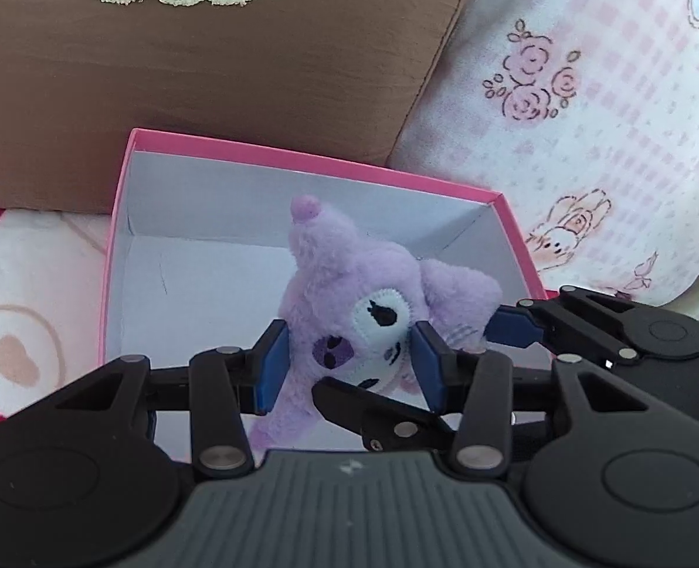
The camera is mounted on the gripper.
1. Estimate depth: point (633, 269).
~19.7 in
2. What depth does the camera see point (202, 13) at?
~7.5 in
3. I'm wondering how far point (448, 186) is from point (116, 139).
~9.3 in
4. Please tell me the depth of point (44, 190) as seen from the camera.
~9.8 in
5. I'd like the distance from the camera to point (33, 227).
~10.3 in
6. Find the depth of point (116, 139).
~9.0 in
